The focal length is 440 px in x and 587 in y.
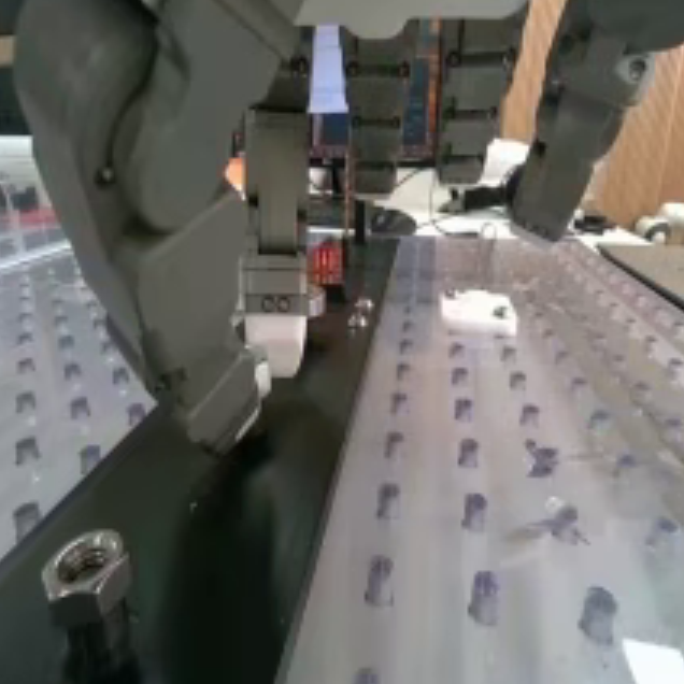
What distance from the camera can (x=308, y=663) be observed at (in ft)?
0.288

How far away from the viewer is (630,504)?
12.3 cm

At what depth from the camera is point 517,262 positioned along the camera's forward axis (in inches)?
13.96

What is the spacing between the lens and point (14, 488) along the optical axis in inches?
5.30

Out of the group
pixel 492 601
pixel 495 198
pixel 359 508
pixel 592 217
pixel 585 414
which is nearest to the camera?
pixel 492 601

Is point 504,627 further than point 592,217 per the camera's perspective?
No

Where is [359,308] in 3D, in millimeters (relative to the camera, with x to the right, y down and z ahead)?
(10, -14, 239)

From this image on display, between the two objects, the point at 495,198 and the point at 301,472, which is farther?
the point at 495,198

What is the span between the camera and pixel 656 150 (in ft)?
7.449

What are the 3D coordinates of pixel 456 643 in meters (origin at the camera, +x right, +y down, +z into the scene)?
(0.024, 0.047, 0.091)

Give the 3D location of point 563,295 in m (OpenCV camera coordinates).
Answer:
(0.144, -0.023, 0.285)

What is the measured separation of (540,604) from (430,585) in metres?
0.024

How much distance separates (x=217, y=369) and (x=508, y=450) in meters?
0.098

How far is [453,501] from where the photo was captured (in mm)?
126

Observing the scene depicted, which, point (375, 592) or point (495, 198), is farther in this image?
point (495, 198)

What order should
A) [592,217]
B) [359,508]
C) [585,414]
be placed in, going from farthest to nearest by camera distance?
1. [592,217]
2. [585,414]
3. [359,508]

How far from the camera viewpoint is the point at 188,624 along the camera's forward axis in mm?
88

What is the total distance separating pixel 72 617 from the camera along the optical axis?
0.251 ft

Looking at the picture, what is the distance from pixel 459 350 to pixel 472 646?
0.134 metres

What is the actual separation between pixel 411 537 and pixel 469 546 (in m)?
0.015

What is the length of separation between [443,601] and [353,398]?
0.072m

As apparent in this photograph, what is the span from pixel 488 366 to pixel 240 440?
115 millimetres

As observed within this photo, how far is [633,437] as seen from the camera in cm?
15.1
